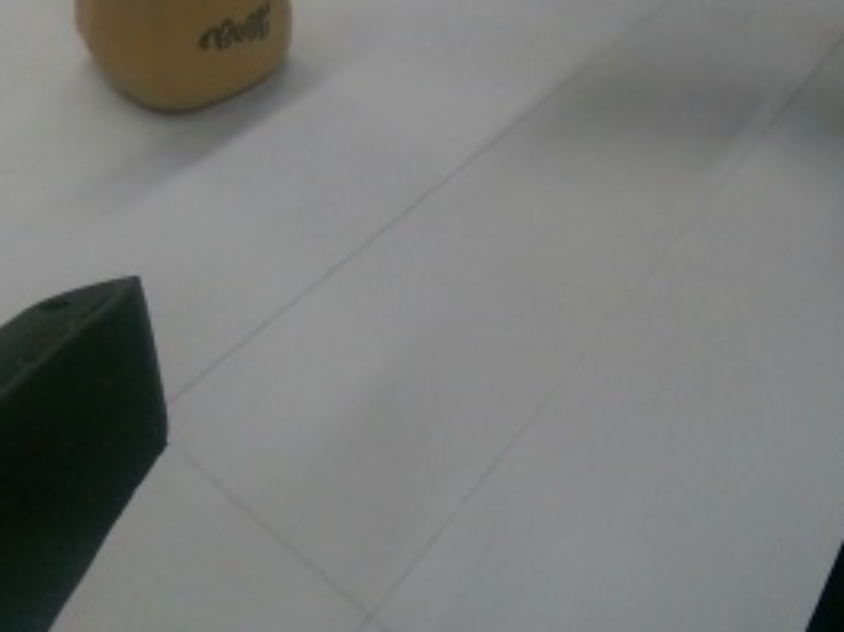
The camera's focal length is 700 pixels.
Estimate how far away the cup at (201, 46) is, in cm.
27.1
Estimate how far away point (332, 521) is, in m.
0.210
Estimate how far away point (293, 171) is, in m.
0.284
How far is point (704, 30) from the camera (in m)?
0.397
